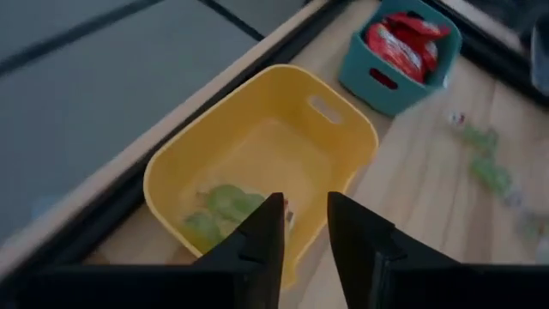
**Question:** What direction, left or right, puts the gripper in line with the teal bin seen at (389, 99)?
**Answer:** Right.

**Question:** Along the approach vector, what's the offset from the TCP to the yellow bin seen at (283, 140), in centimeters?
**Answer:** About 14.7 cm.

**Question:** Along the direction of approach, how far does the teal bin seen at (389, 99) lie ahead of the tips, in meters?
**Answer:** About 0.196 m.

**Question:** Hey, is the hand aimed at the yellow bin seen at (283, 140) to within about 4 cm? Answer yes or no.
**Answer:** Yes.

